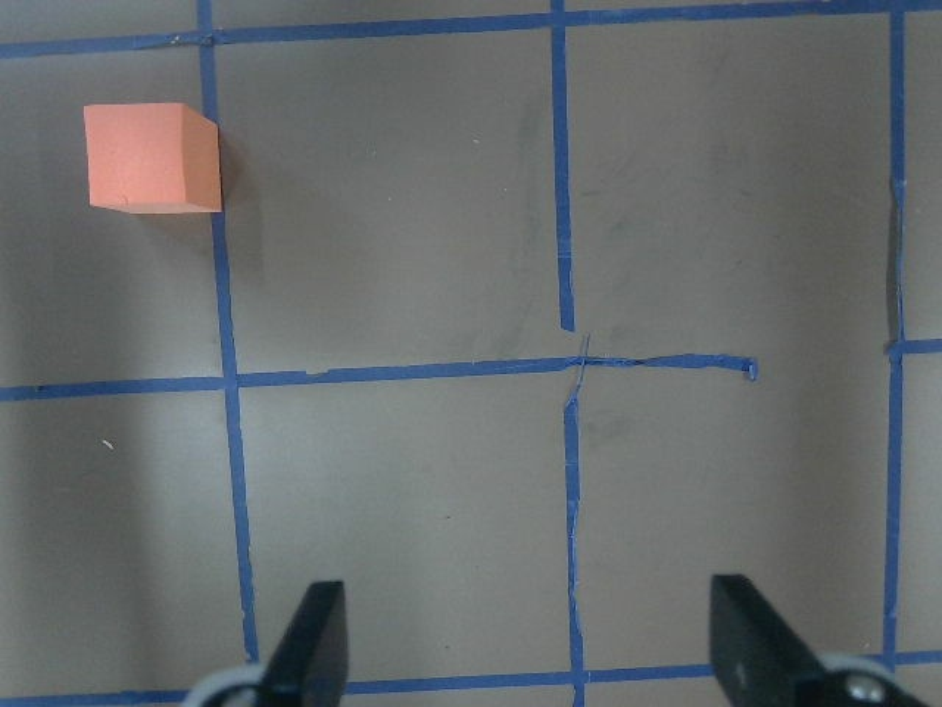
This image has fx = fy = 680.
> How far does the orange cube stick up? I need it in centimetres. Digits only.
6.1
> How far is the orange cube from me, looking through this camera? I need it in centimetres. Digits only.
41.7
